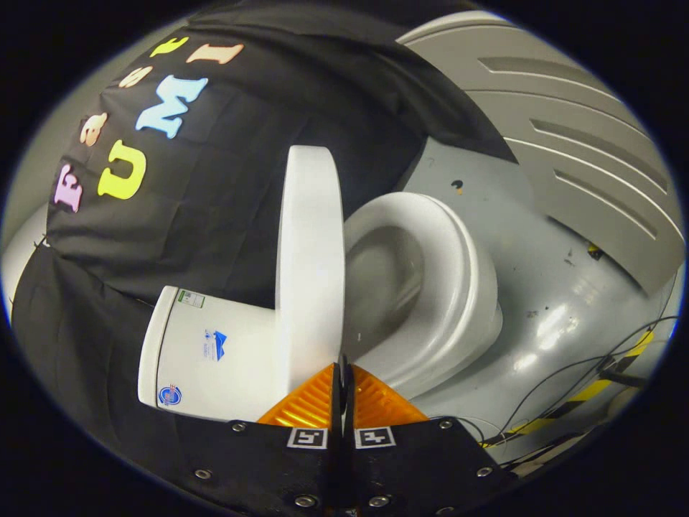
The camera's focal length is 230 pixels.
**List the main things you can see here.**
Toilet, black cloth, colourful letters, grey ridged panel, cables, yellow-and-black striped tape, gripper

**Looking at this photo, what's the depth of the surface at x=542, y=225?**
Estimated at 41.0 cm.

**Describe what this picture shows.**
A fisheye view from a gripper with orange fingertips shows a white toilet on a grey floor, in front of a black cloth decorated with colourful letters.

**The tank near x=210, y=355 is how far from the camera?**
It's about 36.8 cm away.

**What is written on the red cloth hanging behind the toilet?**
The cloth is black; it says "Fast UMI".

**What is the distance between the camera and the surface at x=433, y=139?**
93.9 cm.

